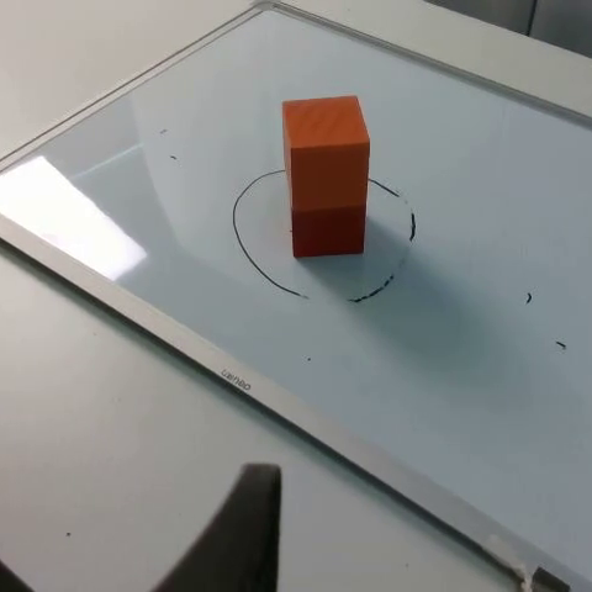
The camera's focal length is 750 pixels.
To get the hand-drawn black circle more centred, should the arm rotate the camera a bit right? yes
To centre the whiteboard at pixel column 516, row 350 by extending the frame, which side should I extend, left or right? right
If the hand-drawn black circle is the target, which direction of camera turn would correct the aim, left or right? right
